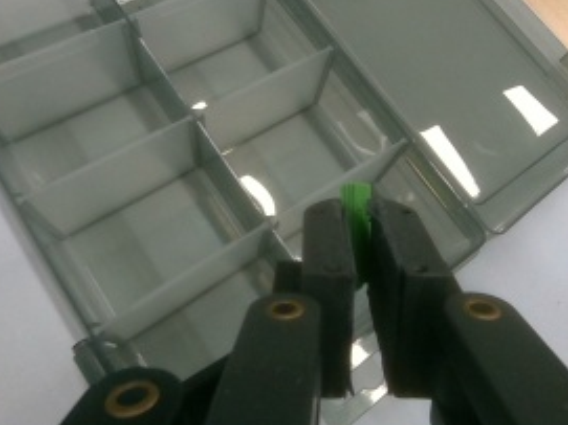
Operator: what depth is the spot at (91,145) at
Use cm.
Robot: 19.8
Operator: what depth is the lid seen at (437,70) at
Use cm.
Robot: 23.5
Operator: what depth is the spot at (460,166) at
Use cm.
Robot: 21.7
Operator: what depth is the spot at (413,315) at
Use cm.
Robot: 7.2
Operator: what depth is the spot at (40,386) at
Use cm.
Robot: 16.8
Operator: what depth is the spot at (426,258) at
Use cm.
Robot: 7.5
